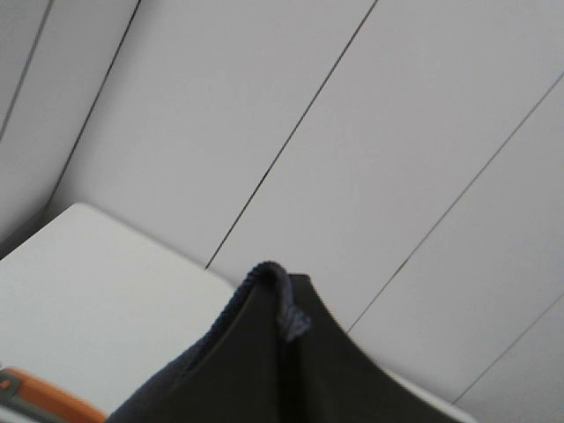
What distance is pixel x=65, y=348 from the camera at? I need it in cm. Roughly 69.0 cm from the viewpoint.
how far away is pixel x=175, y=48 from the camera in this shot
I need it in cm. It's roughly 90.4 cm from the lens.
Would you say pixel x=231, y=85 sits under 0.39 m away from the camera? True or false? false
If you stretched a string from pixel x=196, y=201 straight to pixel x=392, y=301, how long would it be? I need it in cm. About 55.9 cm, straight-line.
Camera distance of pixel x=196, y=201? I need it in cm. Close to 103.3 cm.
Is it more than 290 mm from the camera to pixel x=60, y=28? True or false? true
